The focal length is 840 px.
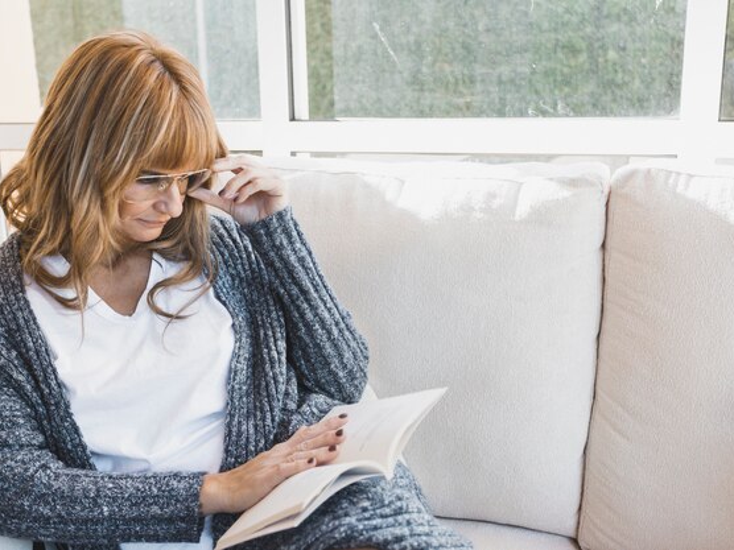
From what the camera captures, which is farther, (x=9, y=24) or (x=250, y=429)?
(x=9, y=24)

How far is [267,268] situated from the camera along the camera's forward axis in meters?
1.35

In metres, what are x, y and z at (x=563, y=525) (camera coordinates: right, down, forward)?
(0.33, 0.42, 1.42)

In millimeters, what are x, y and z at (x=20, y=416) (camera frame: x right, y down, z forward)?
(-471, 192, 1149)

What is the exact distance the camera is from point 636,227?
1367 millimetres

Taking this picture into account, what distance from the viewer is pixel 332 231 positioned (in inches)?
58.3

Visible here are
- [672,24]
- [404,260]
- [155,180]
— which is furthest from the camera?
[672,24]

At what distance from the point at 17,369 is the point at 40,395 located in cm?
5

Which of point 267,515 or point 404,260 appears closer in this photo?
point 267,515

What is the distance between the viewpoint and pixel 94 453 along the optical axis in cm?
123

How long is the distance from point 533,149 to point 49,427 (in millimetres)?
1245

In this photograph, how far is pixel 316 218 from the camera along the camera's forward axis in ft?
4.92

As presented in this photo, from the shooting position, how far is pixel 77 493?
112cm

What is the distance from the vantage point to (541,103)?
1.98m

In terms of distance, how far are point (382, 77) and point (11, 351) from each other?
4.01 feet

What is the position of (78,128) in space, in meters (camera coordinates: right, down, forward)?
(-0.39, -0.20, 1.15)

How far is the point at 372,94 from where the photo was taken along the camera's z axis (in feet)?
6.91

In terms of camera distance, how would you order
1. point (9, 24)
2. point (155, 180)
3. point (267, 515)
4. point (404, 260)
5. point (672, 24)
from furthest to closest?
1. point (9, 24)
2. point (672, 24)
3. point (404, 260)
4. point (155, 180)
5. point (267, 515)

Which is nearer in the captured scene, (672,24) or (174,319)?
(174,319)

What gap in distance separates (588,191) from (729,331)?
0.32m

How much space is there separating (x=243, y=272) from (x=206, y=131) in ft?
0.82

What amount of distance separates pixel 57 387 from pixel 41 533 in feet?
0.64

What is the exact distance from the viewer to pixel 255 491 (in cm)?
112
